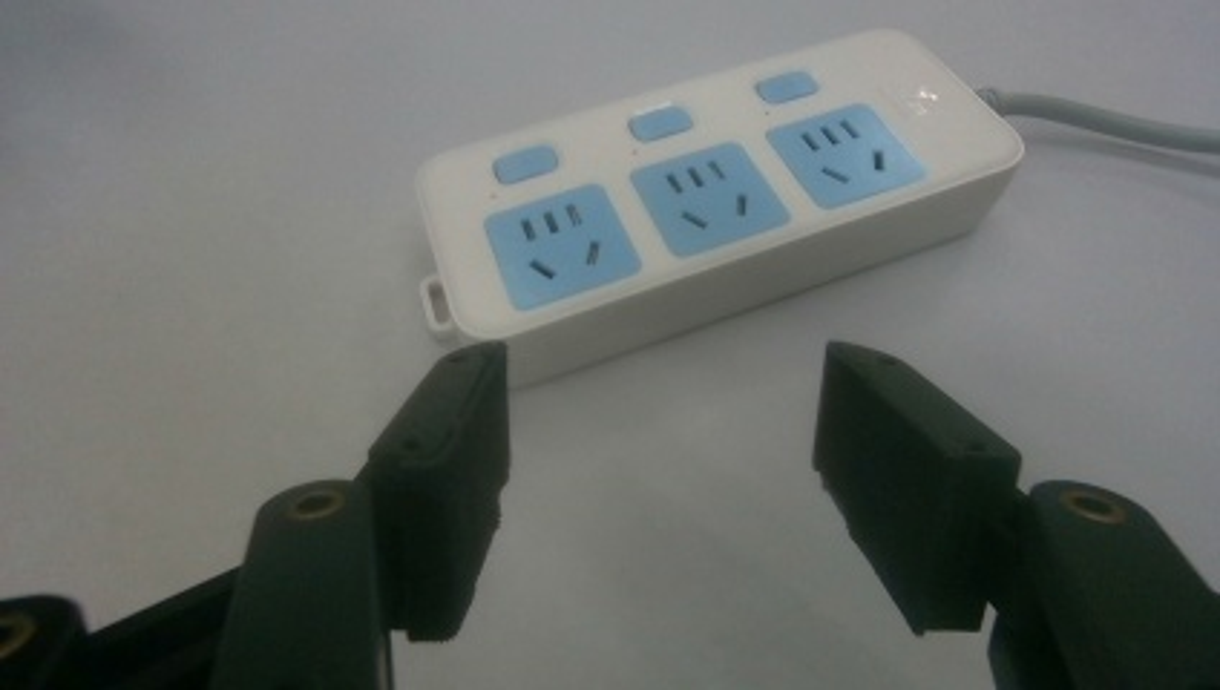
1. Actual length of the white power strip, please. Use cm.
17.6 centimeters.
